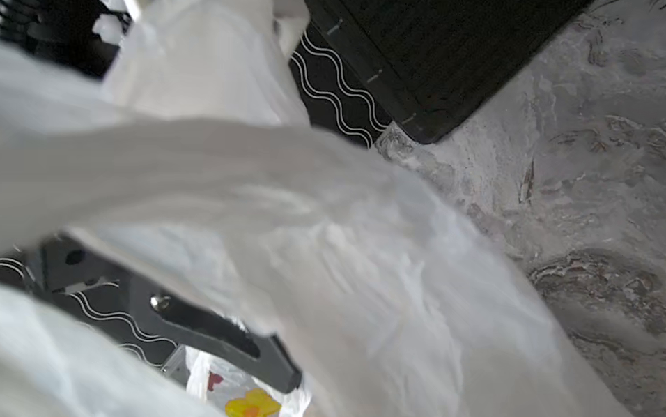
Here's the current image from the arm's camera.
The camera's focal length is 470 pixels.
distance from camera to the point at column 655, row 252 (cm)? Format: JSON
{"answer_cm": 33.4}

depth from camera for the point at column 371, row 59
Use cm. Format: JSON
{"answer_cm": 52.5}

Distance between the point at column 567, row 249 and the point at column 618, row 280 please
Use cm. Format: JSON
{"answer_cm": 5.4}

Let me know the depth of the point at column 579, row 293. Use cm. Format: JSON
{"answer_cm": 35.9}

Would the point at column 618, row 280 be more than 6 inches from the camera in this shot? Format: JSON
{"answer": true}

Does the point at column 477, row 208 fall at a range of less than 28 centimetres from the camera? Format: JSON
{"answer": false}

